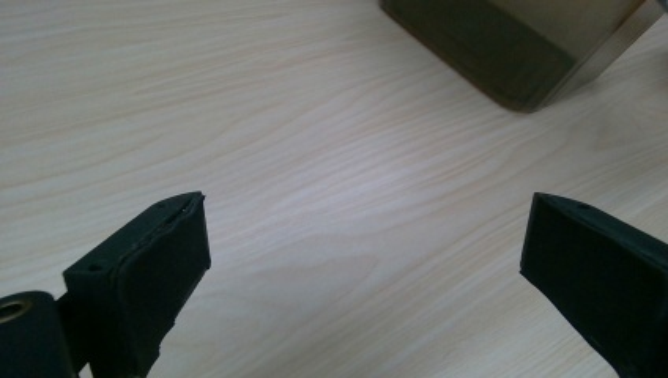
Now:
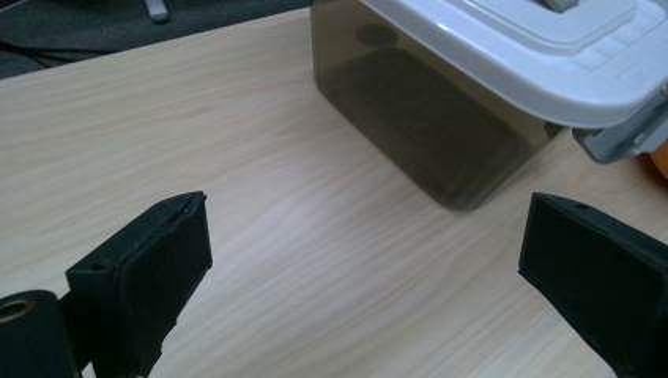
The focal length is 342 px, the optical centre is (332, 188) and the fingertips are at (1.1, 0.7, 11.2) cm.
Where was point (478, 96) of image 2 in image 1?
out of view
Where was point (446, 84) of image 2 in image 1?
out of view
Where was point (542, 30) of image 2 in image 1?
out of view
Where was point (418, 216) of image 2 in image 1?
[477, 113]
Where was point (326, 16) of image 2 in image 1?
out of view
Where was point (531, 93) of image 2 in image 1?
out of view
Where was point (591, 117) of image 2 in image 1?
out of view
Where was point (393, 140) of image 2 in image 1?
[453, 52]
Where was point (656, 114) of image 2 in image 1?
out of view
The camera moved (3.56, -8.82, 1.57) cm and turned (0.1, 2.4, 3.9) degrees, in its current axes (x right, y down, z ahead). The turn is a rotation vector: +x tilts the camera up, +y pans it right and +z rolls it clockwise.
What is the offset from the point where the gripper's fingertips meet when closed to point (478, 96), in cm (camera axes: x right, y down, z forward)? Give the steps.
Same point in image 1: out of view, so can't triangulate
Depth by eye ~ 18.8 cm
Right of the camera = (x - centre x) * depth / focal length = (478 - 332) * 18.8 / 342 = 8.0 cm
Down from the camera = (y - centre y) * depth / focal length = (96 - 188) * 18.8 / 342 = -5.1 cm
From the fingertips = (right, down, depth) - fingertips = (8.0, -5.1, 18.8) - (1.1, 0.7, 11.2) = (6.9, -5.8, 7.6) cm
Would closing now pinch that exact spot? no
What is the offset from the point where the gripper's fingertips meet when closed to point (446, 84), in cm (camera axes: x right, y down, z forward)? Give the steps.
Same point in image 1: out of view, so can't triangulate
Depth by eye ~ 20.0 cm
Right of the camera = (x - centre x) * depth / focal length = (446 - 332) * 20.0 / 342 = 6.7 cm
Down from the camera = (y - centre y) * depth / focal length = (84 - 188) * 20.0 / 342 = -6.1 cm
From the fingertips = (right, down, depth) - fingertips = (6.7, -6.1, 20.0) - (1.1, 0.7, 11.2) = (5.6, -6.8, 8.8) cm
Would closing now pinch that exact spot? no
